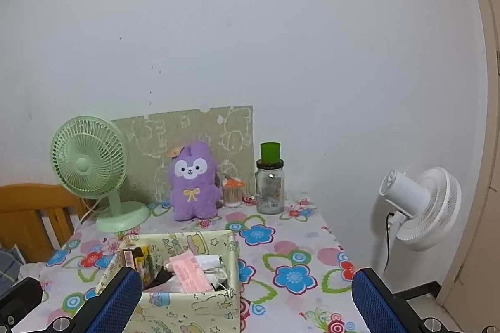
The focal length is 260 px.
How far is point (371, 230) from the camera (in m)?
0.901
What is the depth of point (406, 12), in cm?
58.5
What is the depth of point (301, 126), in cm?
73.7
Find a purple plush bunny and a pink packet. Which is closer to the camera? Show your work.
Purple plush bunny: pixel (191, 172), depth ≈ 66.6 cm
Pink packet: pixel (187, 269), depth ≈ 36.5 cm
Comparison: 36.5 < 66.6
Closer to the camera: pink packet
